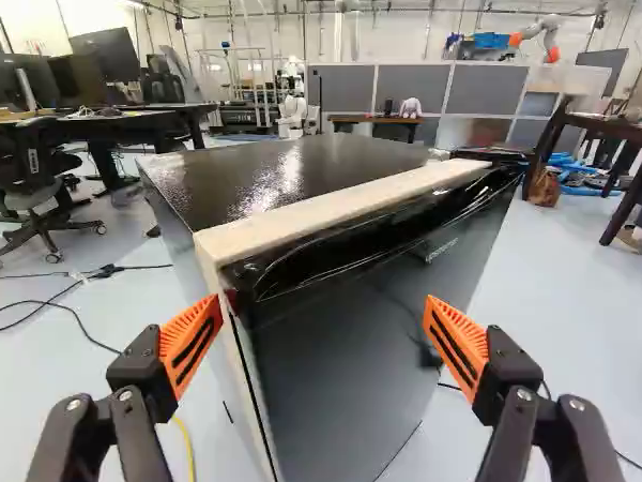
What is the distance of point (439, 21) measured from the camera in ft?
20.70

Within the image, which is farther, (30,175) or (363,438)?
(30,175)

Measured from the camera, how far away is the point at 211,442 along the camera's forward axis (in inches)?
28.97

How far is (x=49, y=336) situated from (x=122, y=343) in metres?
0.35

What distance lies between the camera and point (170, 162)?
39.0 cm

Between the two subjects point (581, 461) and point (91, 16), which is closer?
point (581, 461)

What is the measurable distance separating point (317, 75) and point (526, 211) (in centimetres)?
268.4

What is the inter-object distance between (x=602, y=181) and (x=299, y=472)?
4.08 m

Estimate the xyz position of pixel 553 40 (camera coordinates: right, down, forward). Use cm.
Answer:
(274.7, -237.2, 293.6)

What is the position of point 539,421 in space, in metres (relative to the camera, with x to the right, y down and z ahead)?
(0.088, 0.072, 0.097)

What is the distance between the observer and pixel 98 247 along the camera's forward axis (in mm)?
1750

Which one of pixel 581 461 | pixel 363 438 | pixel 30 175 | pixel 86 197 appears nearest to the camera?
pixel 581 461

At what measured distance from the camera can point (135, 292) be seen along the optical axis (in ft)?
4.41

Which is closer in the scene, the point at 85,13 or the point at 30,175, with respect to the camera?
the point at 30,175

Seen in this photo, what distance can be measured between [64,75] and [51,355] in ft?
6.39

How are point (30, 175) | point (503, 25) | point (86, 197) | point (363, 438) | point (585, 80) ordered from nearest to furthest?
1. point (363, 438)
2. point (30, 175)
3. point (86, 197)
4. point (585, 80)
5. point (503, 25)

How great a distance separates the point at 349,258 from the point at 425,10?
8.66m

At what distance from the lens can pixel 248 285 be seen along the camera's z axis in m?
0.16

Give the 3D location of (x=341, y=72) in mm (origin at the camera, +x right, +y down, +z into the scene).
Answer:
(249, -2000, 3082)

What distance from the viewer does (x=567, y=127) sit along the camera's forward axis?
10.413 ft

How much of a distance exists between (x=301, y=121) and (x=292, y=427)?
3.07 meters

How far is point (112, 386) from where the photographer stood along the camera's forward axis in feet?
0.34

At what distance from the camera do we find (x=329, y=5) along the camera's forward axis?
612.3cm
